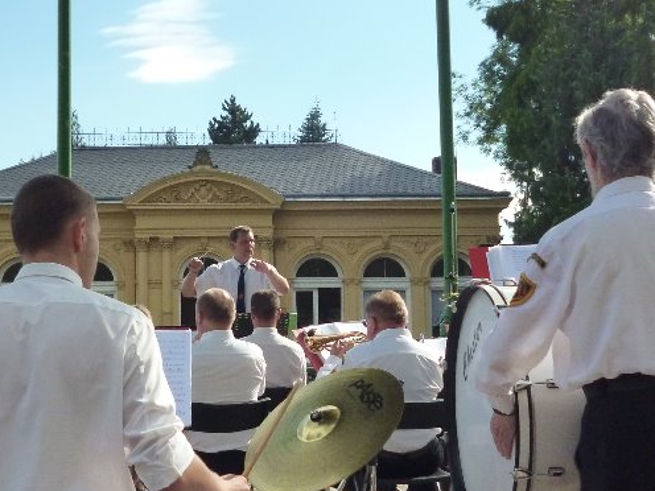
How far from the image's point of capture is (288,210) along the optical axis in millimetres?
37232

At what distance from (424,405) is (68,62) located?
9.97ft

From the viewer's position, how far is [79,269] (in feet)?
10.8

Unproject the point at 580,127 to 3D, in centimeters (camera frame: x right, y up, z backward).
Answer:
(80, 37, -359)

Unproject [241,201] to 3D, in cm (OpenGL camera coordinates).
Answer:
(-283, 144, -3655)

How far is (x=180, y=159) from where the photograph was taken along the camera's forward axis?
41301 mm

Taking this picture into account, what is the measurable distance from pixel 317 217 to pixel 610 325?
3406 cm

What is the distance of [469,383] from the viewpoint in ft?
13.0

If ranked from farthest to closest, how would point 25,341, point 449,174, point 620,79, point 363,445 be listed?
point 620,79, point 449,174, point 363,445, point 25,341

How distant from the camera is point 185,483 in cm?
302

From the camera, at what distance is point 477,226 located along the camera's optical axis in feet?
121

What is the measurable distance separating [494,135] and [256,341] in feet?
102

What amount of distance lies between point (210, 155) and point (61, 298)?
125ft

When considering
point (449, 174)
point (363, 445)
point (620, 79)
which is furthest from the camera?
point (620, 79)

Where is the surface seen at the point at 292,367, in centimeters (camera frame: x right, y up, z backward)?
(-26, -89, -816)

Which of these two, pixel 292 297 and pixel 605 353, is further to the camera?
pixel 292 297

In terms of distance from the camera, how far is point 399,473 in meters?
6.92

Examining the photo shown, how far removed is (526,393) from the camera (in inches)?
138

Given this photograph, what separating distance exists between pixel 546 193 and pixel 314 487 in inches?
1193

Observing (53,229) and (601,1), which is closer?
(53,229)

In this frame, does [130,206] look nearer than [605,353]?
No

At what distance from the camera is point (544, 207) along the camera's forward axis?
33.0m

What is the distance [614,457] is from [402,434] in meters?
3.78
